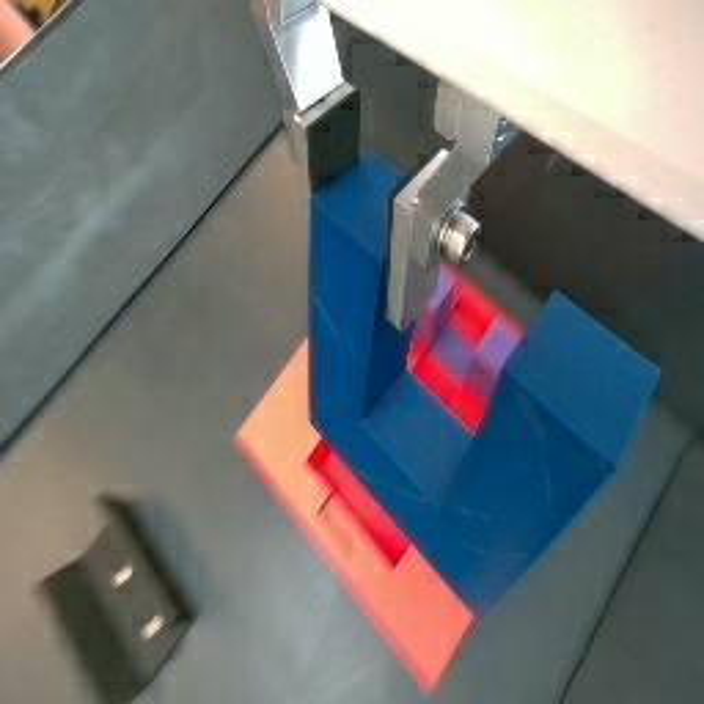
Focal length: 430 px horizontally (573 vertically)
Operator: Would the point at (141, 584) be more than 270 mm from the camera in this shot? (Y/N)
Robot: Y
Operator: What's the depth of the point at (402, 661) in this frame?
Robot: 38.0 cm
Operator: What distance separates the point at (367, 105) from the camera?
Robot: 50.2 cm
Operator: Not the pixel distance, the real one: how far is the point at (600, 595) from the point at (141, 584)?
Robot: 42.9 cm
